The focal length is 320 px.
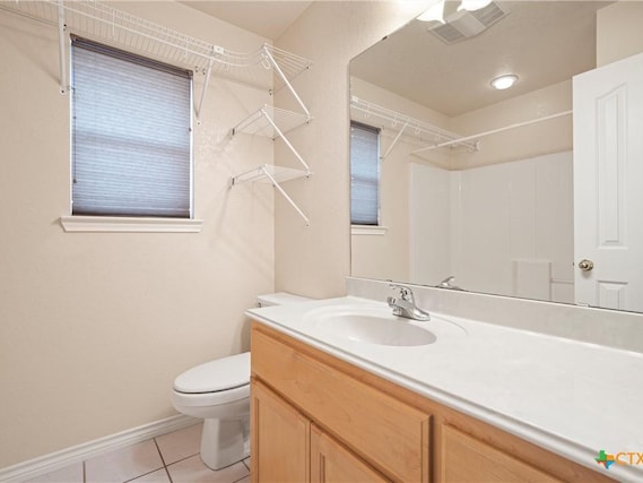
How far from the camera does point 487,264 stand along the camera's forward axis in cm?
114

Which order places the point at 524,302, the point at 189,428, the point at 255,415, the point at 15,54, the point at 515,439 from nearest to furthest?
the point at 515,439 → the point at 524,302 → the point at 255,415 → the point at 15,54 → the point at 189,428

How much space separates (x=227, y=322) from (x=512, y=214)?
5.73 feet

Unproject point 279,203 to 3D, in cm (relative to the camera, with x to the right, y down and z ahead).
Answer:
(-29, -27, 225)

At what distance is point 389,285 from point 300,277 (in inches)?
29.4

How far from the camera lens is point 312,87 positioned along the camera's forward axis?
1919 mm

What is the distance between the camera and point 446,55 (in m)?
1.26

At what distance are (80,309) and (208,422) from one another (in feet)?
2.86

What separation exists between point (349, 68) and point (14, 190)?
1705 mm

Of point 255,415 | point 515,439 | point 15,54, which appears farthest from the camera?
point 15,54

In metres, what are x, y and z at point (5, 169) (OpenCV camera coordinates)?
(-1.44, -0.33, 1.49)

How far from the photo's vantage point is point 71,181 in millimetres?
1639

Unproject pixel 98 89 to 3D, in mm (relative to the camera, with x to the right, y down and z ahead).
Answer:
(-1169, -797, 1714)

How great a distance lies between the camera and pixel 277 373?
1.10 m

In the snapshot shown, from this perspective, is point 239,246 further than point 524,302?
Yes

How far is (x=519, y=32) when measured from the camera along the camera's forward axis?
106cm

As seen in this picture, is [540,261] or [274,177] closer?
[540,261]

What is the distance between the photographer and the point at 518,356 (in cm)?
76

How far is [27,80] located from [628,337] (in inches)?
97.9

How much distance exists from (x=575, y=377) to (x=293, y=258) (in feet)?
5.37

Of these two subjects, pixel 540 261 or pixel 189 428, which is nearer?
pixel 540 261

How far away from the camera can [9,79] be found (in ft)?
4.93

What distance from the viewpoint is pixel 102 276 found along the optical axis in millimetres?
1719
